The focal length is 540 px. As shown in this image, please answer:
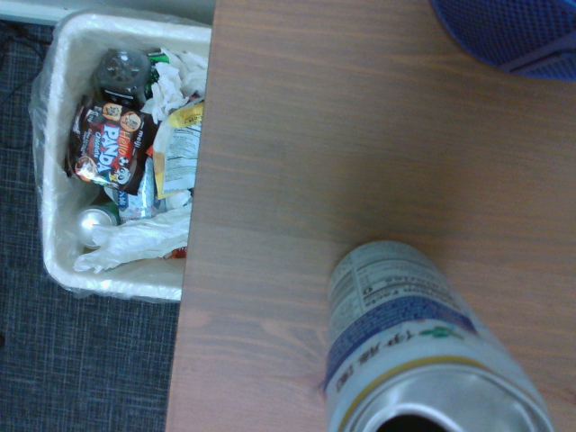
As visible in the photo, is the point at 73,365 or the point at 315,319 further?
the point at 73,365

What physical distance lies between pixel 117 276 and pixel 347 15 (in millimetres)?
537

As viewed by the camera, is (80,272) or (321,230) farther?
(80,272)

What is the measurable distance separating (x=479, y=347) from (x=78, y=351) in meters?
1.141

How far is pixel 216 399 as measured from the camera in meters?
0.284

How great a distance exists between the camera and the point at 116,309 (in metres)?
1.119

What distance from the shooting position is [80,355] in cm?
114.1

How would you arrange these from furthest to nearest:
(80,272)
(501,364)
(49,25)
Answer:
(49,25), (80,272), (501,364)

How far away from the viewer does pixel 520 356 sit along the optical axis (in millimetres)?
271

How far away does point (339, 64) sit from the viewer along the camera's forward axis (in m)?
0.256

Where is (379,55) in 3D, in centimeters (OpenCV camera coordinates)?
(4.2, -7.2, 25.4)

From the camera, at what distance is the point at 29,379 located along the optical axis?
45.63 inches

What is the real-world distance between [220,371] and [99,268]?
1.540 feet

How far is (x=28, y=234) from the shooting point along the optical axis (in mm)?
1105

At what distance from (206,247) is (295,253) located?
0.045 metres

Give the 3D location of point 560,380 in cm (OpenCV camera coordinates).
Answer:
(13.3, 8.4, 27.1)

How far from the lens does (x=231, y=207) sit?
268mm

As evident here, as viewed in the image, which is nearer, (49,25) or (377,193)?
(377,193)

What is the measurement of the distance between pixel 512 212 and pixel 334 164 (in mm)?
87

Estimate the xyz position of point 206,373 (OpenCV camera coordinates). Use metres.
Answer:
(-0.042, 0.083, 0.282)

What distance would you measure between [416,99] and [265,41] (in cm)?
7.5

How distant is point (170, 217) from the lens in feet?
2.346

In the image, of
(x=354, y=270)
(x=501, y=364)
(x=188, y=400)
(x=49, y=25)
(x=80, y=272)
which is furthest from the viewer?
(x=49, y=25)
